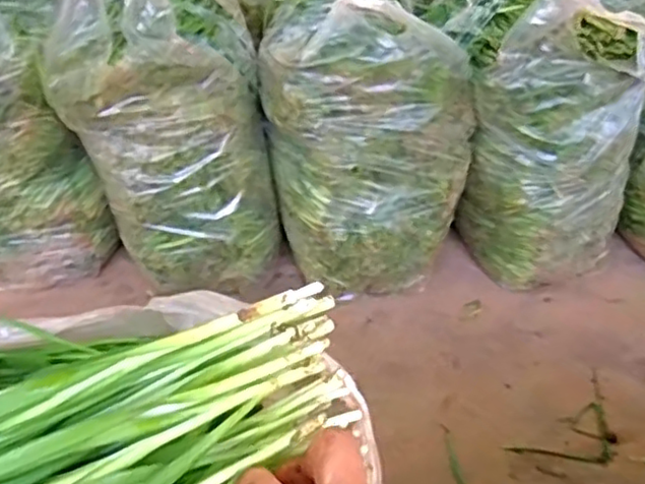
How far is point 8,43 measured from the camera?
3.494ft

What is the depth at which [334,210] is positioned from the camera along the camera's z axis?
3.845 ft

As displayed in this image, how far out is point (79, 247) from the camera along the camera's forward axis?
1.30 meters

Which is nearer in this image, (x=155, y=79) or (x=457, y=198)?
(x=155, y=79)

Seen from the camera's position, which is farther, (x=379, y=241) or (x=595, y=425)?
(x=379, y=241)

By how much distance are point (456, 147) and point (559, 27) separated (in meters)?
0.26

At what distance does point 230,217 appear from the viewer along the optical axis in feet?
3.87

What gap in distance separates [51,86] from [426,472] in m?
0.81

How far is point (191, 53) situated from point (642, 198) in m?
0.86

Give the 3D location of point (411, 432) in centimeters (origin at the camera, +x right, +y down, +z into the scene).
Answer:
(13.5, 28.8, 103.2)

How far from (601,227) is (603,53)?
1.072 ft

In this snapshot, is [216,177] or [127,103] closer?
[127,103]

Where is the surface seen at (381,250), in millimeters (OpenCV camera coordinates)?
(104, 15, 1198)

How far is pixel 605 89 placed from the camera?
110.2 centimetres

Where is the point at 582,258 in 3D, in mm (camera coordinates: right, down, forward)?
(484, 31, 1259)

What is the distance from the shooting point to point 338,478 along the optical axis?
0.26 metres

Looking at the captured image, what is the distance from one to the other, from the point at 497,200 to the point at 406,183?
17.1 cm

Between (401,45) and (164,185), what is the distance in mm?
449

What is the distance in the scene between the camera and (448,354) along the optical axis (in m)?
1.17

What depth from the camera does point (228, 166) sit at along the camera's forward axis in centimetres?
114.5

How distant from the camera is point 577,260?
125.6 cm
